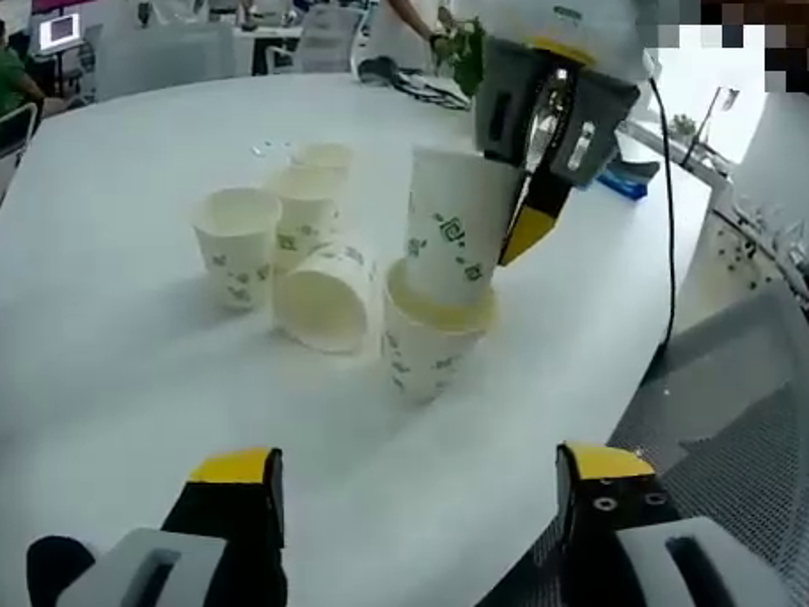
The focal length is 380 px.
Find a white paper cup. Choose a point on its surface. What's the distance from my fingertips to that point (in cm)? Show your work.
Where the fingertips would meet: at (410, 419), depth ≈ 12.4 cm
White paper cup: at (462, 201), depth ≈ 18.8 cm
Ahead = object depth - fingertip depth = 18.8 - 12.4 = 6.4 cm
Right of the fingertips ≈ 2.5 cm
Down from the fingertips ≈ -8.8 cm
Distance = √(ahead² + right² + down²) = √(6.4² + 2.5² + (-8.8)²) = 11.2 cm
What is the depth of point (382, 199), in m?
0.491
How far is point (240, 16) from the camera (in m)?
3.000
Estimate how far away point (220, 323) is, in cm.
27.7
